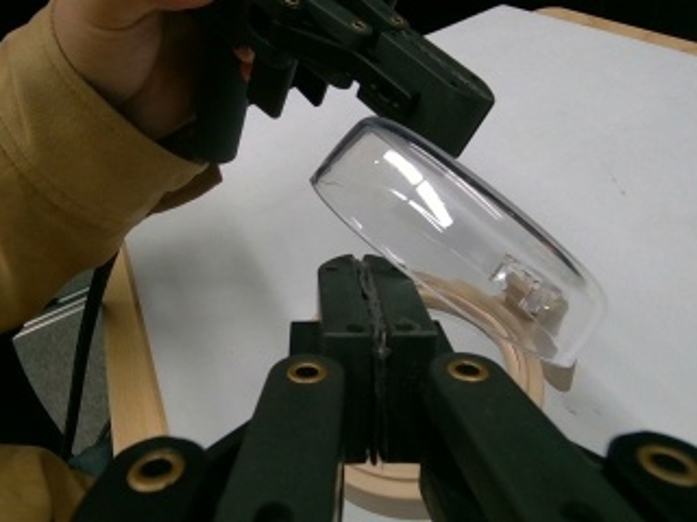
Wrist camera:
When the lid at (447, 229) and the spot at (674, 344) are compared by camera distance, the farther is the spot at (674, 344).
